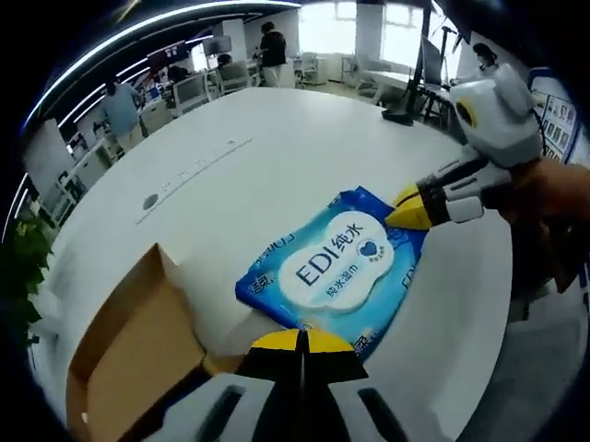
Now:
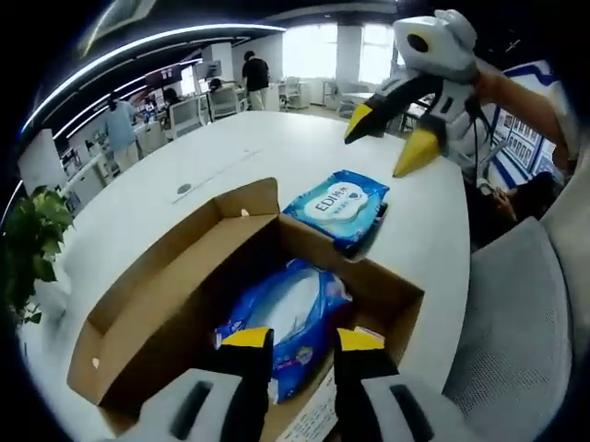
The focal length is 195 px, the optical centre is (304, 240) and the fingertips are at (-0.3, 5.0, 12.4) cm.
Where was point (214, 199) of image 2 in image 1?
[156, 247]
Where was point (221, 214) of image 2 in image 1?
[163, 270]
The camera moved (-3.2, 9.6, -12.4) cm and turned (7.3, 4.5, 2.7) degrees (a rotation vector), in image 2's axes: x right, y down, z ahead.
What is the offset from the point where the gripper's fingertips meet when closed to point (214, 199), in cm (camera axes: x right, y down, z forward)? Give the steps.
Same point in image 1: (156, 247)
Lens distortion: too large to triangulate
Depth: about 27.9 cm
Right of the camera: about -14.1 cm
Down from the camera: about -6.4 cm
Offset = (right, down, depth) - fingertips = (-14.1, -6.4, 27.9) - (-0.3, 5.0, 12.4) = (-13.8, -11.4, 15.5) cm
Between the fingers? no
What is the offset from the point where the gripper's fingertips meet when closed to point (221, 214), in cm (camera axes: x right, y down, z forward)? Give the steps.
Same point in image 1: (163, 270)
Lens distortion: too large to triangulate
Depth: about 28.8 cm
Right of the camera: about -13.1 cm
Down from the camera: about -4.1 cm
Offset = (right, down, depth) - fingertips = (-13.1, -4.1, 28.8) - (-0.3, 5.0, 12.4) = (-12.8, -9.1, 16.4) cm
Between the fingers? no
